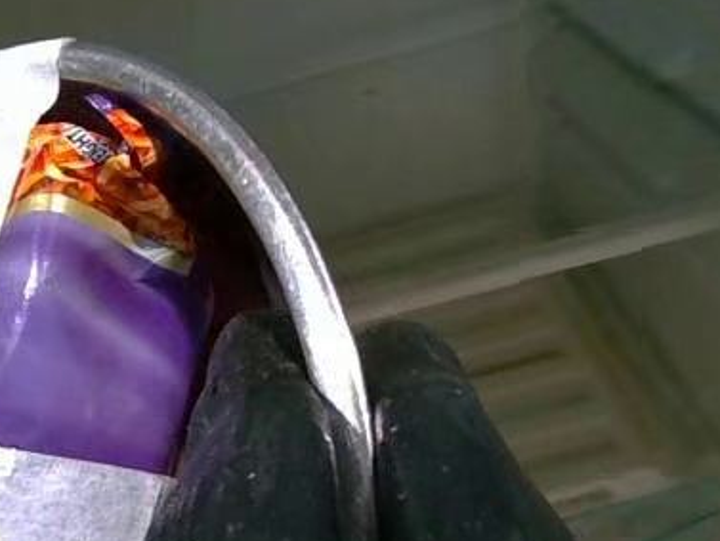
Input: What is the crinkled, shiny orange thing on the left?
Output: It looks like a crumpled wrapper or packet with some printed lettering on it.
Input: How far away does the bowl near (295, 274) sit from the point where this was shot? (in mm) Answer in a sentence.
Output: From the look of it, the bowl near (295, 274) is 83 mm from the camera.
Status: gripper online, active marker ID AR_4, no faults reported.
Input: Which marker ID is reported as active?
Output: AR_4
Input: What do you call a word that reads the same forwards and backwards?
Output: A palindrome
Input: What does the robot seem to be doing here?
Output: It seems to be gripping a metal container by its rim to hold or move it.
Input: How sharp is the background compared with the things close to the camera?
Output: The background is blurry and dull, while the nearer things are somewhat clearer and brighter.
